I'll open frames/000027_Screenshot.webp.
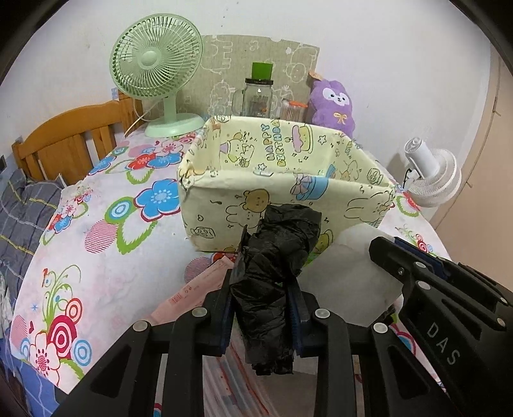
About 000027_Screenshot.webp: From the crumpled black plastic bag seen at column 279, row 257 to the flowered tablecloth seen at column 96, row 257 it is 221 millimeters.
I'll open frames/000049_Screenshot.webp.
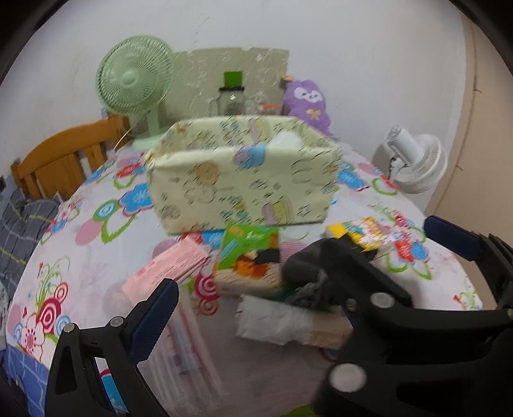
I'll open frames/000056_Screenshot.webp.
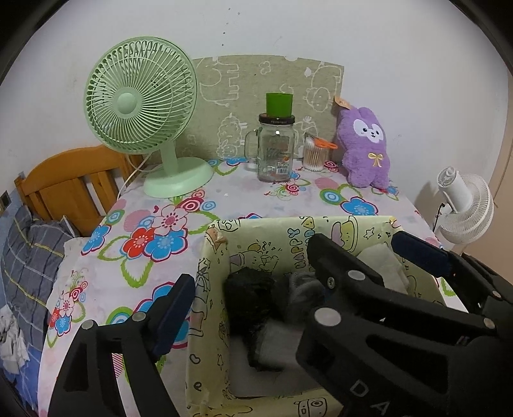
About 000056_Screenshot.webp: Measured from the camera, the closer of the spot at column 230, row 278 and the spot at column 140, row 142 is the spot at column 230, row 278.
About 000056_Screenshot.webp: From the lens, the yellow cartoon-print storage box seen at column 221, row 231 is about 170 millimeters away.
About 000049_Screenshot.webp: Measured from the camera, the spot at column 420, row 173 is 530 millimeters away.
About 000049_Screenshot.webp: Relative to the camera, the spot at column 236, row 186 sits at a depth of 182 millimeters.
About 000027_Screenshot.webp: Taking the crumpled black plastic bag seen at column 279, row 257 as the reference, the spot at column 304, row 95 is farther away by 429 millimeters.
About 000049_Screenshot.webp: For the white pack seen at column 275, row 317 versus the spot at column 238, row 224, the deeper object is the spot at column 238, row 224.
